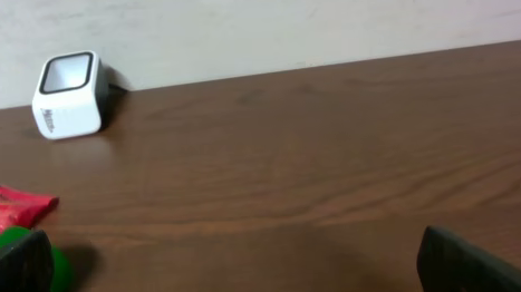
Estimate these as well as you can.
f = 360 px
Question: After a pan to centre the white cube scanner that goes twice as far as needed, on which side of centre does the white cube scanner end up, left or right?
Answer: right

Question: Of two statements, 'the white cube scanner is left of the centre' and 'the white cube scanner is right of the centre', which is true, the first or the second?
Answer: the first

